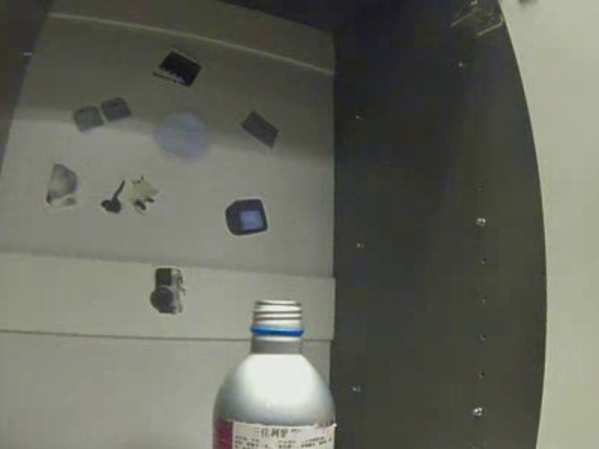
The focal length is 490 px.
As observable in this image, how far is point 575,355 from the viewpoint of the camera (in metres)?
0.24

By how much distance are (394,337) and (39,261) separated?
1.018ft

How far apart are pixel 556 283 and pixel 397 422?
0.635 feet

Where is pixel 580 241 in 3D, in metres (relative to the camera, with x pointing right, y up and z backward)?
(0.170, -0.006, -0.255)

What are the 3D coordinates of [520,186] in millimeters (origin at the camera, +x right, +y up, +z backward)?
(152, 33, -306)

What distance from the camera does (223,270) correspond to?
43.4cm

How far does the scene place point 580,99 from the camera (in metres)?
0.27

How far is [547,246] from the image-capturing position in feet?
0.91

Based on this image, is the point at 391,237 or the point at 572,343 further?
the point at 391,237

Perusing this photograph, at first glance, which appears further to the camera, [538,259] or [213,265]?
[213,265]

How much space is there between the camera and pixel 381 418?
0.38 metres

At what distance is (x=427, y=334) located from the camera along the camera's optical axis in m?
0.36

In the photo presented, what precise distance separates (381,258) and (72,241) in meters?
0.28

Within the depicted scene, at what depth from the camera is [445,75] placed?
1.281ft

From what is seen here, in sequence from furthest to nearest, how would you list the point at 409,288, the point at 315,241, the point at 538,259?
the point at 315,241
the point at 409,288
the point at 538,259

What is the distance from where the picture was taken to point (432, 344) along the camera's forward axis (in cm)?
35.2

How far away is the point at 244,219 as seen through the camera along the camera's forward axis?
46.6 cm

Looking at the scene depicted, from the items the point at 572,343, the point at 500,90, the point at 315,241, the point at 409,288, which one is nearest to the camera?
the point at 572,343

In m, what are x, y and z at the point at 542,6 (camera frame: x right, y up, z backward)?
(0.183, 0.191, -0.292)

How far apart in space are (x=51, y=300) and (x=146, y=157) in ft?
0.57

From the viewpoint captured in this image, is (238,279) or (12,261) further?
(238,279)

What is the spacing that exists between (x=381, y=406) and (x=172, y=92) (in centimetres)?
40.0

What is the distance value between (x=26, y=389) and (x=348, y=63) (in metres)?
0.52
